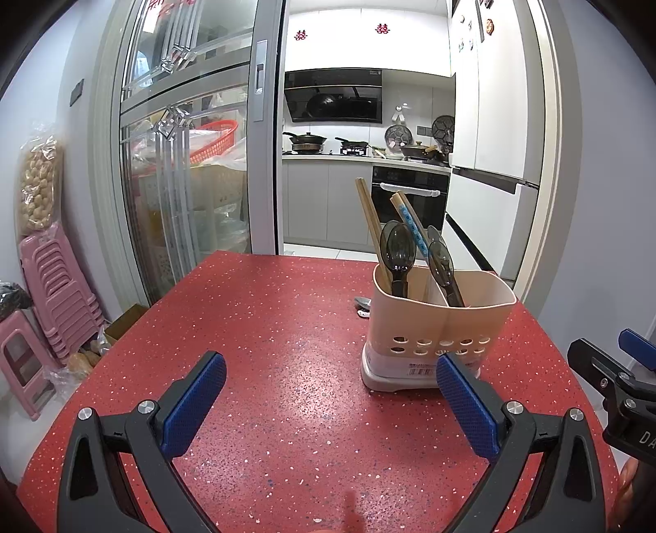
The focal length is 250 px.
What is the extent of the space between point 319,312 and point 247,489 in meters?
0.29

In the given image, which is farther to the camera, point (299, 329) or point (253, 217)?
point (253, 217)

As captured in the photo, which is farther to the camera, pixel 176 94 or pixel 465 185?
pixel 465 185

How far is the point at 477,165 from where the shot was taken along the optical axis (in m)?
0.80

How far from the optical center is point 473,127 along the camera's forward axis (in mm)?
816

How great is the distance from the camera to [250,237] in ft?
2.09

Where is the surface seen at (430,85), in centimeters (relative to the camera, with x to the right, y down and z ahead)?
(91.9, -180.0, 169.1)

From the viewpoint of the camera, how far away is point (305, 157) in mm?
1843

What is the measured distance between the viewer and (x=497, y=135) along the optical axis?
585 mm

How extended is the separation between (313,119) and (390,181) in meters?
1.06

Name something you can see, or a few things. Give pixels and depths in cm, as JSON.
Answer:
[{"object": "red speckled counter", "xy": [262, 336], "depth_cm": 35.6}, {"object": "small silvery utensil", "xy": [363, 304], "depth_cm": 42.1}]

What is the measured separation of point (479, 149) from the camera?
76.5 centimetres

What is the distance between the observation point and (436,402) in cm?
25.7

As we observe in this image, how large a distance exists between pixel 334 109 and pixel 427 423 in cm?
250.4

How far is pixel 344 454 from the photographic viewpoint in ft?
0.67

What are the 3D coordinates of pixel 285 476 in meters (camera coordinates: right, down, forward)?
(-0.041, 0.180, 0.179)

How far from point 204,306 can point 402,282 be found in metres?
0.34
